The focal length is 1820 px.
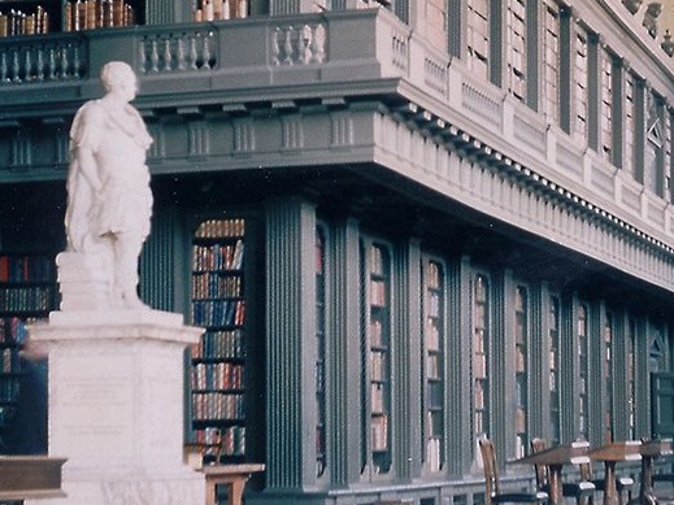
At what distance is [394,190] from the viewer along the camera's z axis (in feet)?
42.7

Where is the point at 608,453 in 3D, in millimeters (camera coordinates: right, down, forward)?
(2164, 1606, 14431)

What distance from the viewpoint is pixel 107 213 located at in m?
9.22

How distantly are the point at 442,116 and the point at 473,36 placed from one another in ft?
12.9

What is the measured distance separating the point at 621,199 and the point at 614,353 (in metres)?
4.33

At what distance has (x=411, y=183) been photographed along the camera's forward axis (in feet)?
41.9

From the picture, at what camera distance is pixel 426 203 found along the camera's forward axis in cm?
1358

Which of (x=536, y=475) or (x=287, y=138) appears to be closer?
(x=287, y=138)

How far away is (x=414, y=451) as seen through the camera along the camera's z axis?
48.2 feet

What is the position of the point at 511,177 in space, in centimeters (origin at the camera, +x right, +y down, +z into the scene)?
(142, -62, 1480)

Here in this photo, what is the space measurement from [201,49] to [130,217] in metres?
3.29

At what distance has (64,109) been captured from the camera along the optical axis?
12.5m

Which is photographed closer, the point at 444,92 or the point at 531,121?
the point at 444,92

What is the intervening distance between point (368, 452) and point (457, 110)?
2.72 metres

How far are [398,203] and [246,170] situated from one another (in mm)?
1872

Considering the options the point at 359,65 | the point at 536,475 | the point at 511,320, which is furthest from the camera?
the point at 511,320

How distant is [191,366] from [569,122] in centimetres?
760

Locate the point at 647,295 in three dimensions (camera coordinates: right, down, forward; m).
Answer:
(3.86, 0.53, 22.48)

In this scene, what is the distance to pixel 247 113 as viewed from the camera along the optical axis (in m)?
12.2

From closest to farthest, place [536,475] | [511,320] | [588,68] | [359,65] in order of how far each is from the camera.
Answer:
[359,65] < [536,475] < [511,320] < [588,68]

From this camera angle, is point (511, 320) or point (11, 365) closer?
point (11, 365)

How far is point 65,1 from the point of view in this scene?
1324 cm

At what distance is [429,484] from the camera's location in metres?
14.7
